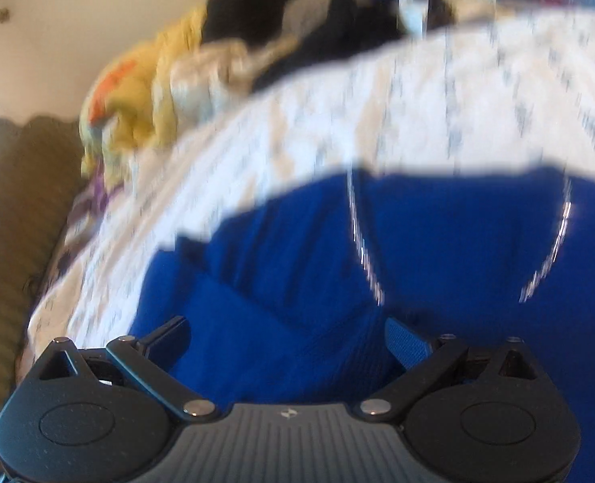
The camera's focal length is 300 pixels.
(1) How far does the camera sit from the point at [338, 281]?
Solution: About 0.20 m from the camera.
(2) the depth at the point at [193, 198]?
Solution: Close to 0.40 m.
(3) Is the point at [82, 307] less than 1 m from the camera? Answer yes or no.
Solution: yes
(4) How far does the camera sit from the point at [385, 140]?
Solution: I'd say 0.26 m.
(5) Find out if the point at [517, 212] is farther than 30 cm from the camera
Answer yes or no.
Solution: no
